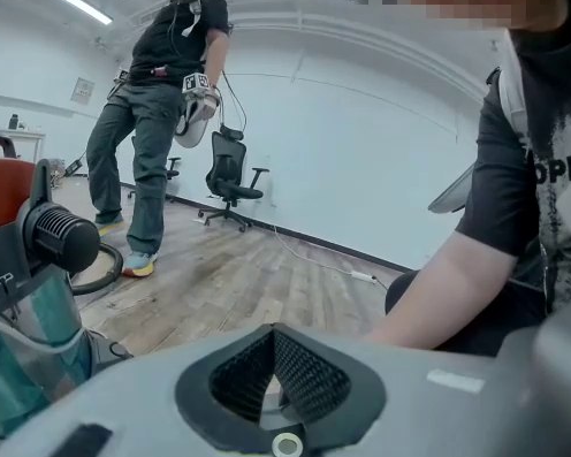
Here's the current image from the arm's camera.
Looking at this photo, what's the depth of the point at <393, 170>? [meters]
2.08
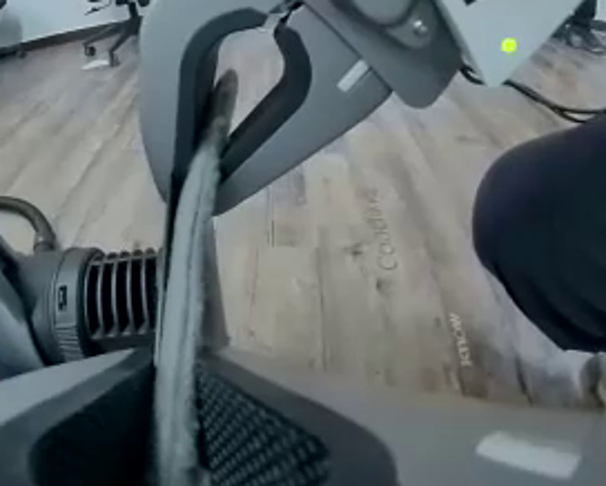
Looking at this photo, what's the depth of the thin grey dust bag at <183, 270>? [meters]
0.11
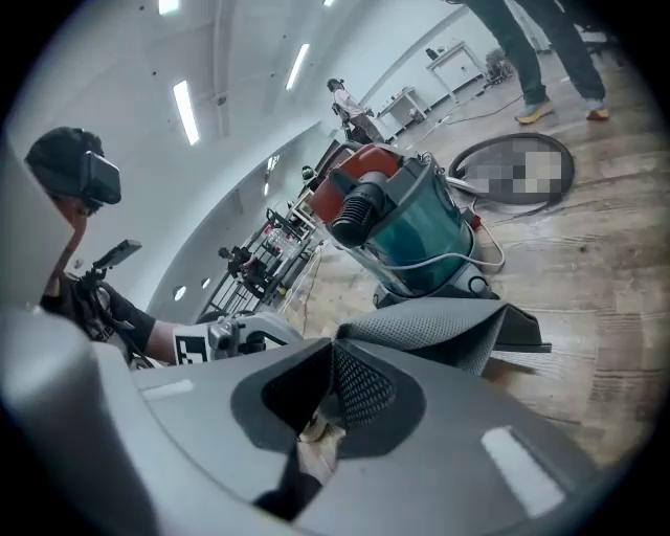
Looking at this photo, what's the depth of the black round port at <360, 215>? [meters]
0.20
